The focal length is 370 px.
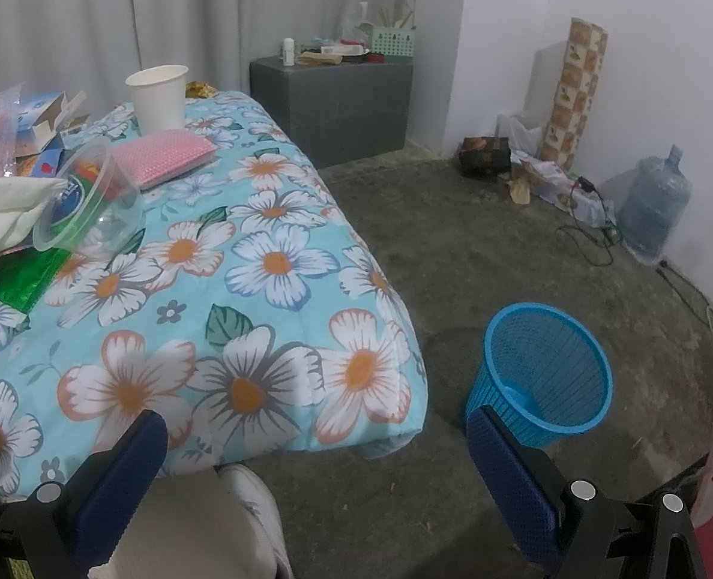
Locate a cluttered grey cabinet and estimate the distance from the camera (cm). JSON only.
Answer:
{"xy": [331, 92], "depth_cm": 115.9}

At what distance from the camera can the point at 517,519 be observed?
72 millimetres

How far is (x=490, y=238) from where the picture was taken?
1.167 metres

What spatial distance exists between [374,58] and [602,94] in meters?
1.009

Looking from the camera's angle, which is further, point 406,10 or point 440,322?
point 406,10

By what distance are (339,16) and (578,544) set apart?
1.692 m

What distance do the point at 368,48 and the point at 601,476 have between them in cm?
157.9

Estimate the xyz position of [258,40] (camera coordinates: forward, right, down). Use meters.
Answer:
(1.131, -0.341, -0.948)

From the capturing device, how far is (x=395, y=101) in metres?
1.338

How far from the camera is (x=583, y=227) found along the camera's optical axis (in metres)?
1.280

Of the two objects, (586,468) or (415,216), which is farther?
(415,216)

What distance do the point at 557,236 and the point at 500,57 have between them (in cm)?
84.5

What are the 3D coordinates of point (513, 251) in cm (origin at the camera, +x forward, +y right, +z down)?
(112.9, 51.2, -12.9)

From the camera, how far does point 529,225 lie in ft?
4.097

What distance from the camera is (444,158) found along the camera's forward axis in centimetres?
157.1

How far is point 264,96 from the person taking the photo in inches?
46.29

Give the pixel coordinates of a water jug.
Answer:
[653,206]

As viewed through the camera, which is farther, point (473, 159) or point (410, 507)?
point (473, 159)

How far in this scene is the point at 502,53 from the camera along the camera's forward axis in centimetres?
131.6

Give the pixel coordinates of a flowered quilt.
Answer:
(203, 290)
